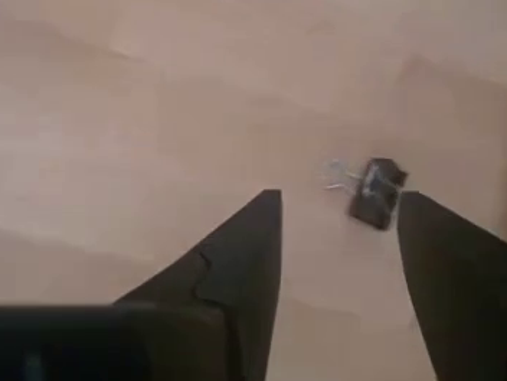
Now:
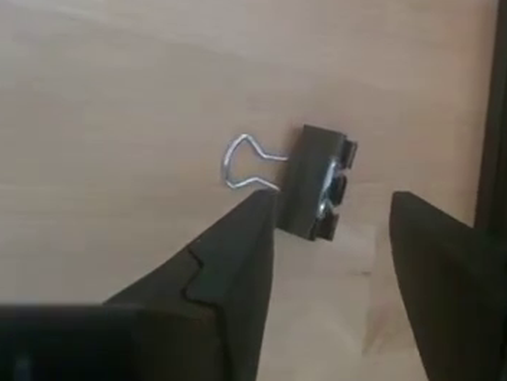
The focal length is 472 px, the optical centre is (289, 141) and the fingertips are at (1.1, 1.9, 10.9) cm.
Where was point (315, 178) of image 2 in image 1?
[379, 190]
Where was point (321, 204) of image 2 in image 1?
[380, 203]
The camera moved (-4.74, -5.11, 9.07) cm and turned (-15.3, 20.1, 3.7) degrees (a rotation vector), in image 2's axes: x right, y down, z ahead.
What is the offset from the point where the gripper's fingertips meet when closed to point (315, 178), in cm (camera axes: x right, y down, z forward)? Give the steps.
In image 1: (379, 190)
Lens distortion: small
Corrected for the turn = (379, 190) rotated by (15.3, -20.1, -3.7) degrees = (210, 61)
Disparity in y = 61 - 178 = -117 px
Pixels from centre = 61 - 141 = -80 px
Depth = (focal length * move down - pixels from centre * move ahead) / disparity = (472 * (-5.11) - (-80) * 9.07) / (-117) = (-2411.92 - (-725.6)) / (-117) = -1686.32 / (-117) = 14.4 cm
Right of the camera = (x - centre x) * depth / focal length = (315 - 289) * 14.4 / 472 = 0.8 cm
Down from the camera = (y - centre y) * depth / focal length = (178 - 141) * 14.4 / 472 = 1.1 cm
Offset = (right, down, depth) - fingertips = (0.8, 1.1, 14.4) - (1.1, 1.9, 10.9) = (-0.3, -0.8, 3.5) cm
Is that point where the fingertips would close? no
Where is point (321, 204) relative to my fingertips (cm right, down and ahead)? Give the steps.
In image 1: (380, 203)
Lens distortion: small
Corrected for the turn = (380, 203) rotated by (15.3, -20.1, -3.7) degrees = (211, 74)
Disparity in y = 74 - 204 = -130 px
Pixels from centre = 74 - 141 = -67 px
Depth = (focal length * move down - pixels from centre * move ahead) / disparity = (472 * (-5.11) - (-67) * 9.07) / (-130) = (-2411.92 - (-607.69)) / (-130) = -1804.23 / (-130) = 13.9 cm
Right of the camera = (x - centre x) * depth / focal length = (321 - 289) * 13.9 / 472 = 0.9 cm
Down from the camera = (y - centre y) * depth / focal length = (204 - 141) * 13.9 / 472 = 1.9 cm
Offset = (right, down, depth) - fingertips = (0.9, 1.9, 13.9) - (1.1, 1.9, 10.9) = (-0.2, 0.0, 3.0) cm
Is that point where the fingertips would close? no
